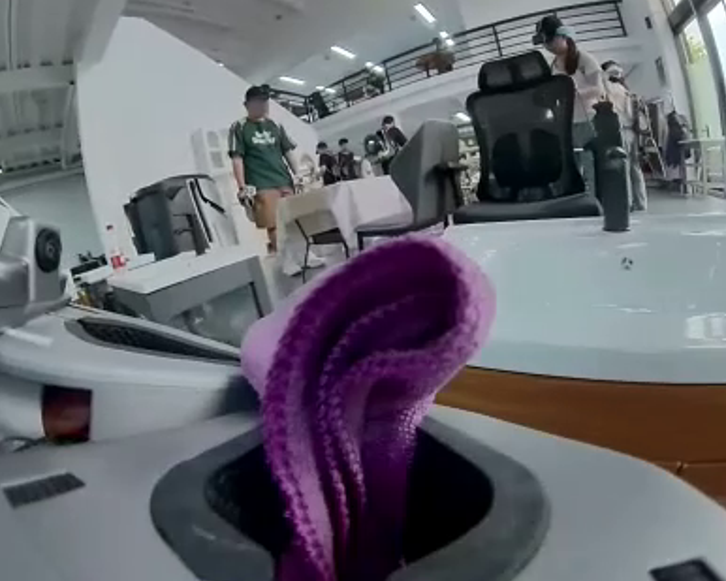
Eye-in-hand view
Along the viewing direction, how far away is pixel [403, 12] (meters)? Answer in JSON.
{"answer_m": 3.93}

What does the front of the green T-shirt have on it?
White lettering

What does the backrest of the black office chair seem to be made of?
Mesh fabric

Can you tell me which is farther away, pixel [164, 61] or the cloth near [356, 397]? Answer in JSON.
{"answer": "pixel [164, 61]"}

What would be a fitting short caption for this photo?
Folded purple cloth in a busy workspace

